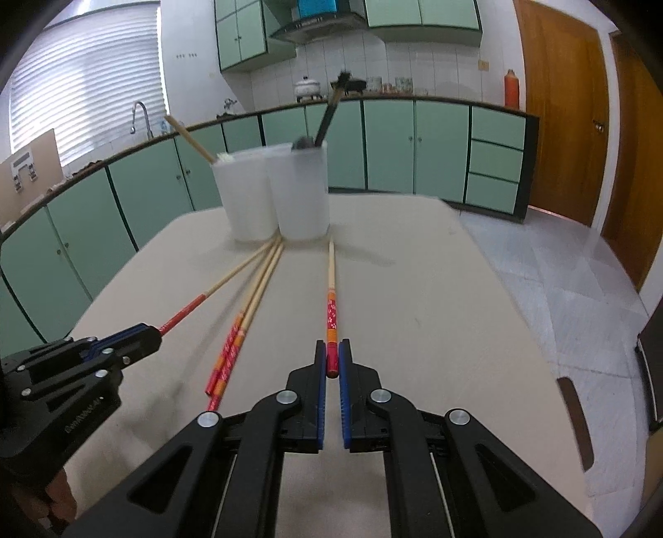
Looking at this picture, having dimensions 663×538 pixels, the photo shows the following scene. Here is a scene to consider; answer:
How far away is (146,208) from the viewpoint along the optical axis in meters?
1.226

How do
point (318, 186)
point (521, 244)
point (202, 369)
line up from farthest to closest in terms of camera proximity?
1. point (521, 244)
2. point (318, 186)
3. point (202, 369)

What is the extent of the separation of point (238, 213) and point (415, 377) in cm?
29.4

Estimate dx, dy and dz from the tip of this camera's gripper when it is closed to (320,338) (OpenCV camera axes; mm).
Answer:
(-10, 10, 75)

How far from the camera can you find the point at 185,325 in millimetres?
228

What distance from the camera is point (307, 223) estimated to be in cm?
32.5

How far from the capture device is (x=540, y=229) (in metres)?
1.356

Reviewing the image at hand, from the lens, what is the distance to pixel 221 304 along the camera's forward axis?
0.249m

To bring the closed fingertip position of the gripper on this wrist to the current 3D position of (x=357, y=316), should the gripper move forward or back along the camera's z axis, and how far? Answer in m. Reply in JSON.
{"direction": "forward", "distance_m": 0.091}

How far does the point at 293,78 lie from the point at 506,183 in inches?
86.91

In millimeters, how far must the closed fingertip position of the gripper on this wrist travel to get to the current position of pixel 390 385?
63

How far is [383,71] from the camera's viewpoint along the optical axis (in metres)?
1.608

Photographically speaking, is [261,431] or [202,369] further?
[202,369]

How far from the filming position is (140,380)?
173 millimetres

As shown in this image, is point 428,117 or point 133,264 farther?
point 428,117

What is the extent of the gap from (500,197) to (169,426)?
6.237ft

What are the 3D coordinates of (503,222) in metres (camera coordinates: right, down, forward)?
(1.188, -0.415, 1.439)

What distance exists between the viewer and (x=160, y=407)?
0.153 m

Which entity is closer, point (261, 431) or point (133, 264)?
point (261, 431)

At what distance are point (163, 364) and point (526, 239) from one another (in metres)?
1.783

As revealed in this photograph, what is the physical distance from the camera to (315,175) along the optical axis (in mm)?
286

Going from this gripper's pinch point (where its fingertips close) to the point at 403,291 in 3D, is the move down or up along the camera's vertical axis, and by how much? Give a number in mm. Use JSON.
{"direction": "up", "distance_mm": 27}

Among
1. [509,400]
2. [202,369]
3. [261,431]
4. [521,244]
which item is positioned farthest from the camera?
[521,244]

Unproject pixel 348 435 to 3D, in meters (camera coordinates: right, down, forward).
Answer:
(0.005, 0.046, 0.066)

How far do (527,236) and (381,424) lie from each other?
178.4 cm

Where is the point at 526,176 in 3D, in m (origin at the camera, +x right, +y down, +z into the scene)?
(1.272, -0.686, 1.190)

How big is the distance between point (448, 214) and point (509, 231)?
1379mm
